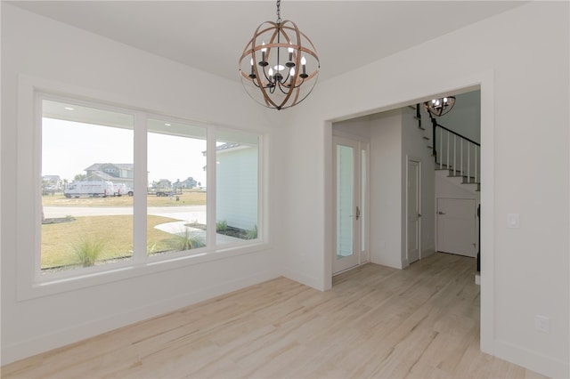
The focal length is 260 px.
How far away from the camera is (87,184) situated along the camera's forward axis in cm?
290

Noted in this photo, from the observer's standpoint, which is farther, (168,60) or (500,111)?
(168,60)

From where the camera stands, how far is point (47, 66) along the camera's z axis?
2.52 meters

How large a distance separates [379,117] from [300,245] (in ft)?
9.93

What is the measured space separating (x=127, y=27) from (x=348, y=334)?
12.8 ft

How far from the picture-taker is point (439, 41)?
2801mm

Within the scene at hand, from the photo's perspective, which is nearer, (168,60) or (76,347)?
(76,347)

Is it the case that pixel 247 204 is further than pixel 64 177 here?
Yes

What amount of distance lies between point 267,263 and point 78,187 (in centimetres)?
278

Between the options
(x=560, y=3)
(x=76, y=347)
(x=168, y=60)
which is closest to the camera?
(x=560, y=3)

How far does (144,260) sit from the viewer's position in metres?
3.20

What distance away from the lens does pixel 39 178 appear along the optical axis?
102 inches

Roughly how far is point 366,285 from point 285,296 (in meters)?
1.34

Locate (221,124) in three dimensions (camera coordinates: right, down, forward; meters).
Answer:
(-0.95, -0.96, 3.92)

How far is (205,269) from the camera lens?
3.65 m

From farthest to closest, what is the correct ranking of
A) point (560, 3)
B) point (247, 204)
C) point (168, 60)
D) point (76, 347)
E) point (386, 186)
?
point (386, 186) → point (247, 204) → point (168, 60) → point (76, 347) → point (560, 3)

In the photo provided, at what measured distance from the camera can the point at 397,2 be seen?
229 cm

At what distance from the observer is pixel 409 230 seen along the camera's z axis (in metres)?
5.23

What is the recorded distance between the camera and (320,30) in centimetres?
270

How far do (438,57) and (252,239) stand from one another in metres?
3.50

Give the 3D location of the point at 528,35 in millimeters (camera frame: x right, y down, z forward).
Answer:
(2111, -1339, 2289)

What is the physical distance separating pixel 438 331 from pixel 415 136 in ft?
12.7

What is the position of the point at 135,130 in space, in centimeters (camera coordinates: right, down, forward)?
(-179, -71, 317)
